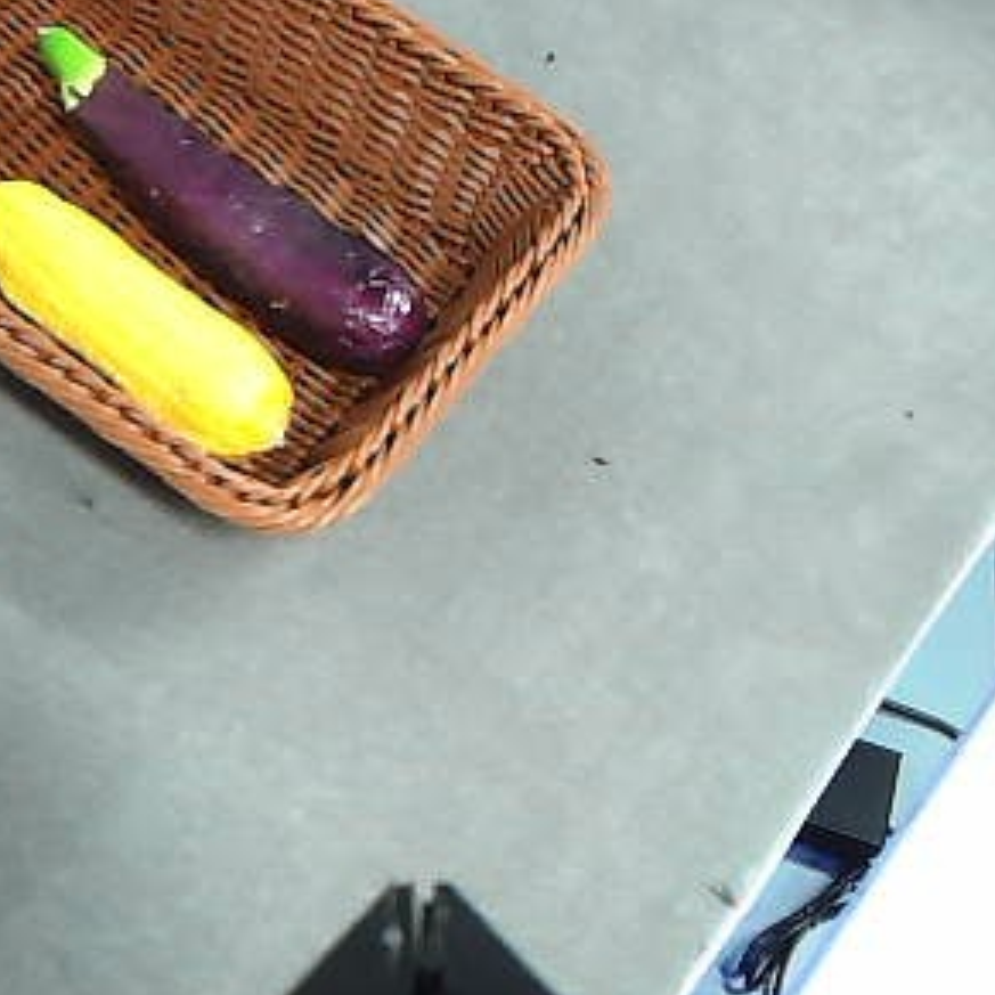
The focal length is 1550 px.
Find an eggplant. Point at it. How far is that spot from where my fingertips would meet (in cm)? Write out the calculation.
Where the fingertips would meet: pixel (417, 937), depth ≈ 13.3 cm
Eggplant: pixel (261, 244), depth ≈ 53.1 cm
Ahead = object depth - fingertip depth = 53.1 - 13.3 = 39.8 cm
Right of the fingertips ≈ -5.4 cm
Down from the fingertips ≈ -15.7 cm
Distance = √(ahead² + right² + down²) = √(39.8² + (-5.4)² + (-15.7)²) = 43.1 cm
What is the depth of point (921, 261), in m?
0.62
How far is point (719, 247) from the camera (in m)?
0.61
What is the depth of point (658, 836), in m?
0.51
